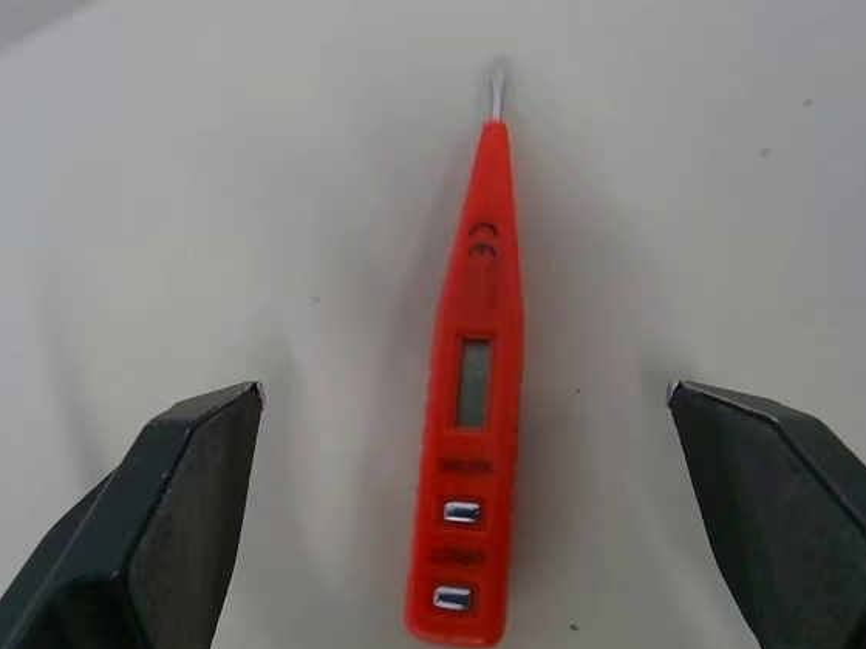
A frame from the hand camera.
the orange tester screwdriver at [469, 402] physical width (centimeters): 1.6
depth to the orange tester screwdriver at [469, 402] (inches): 4.2
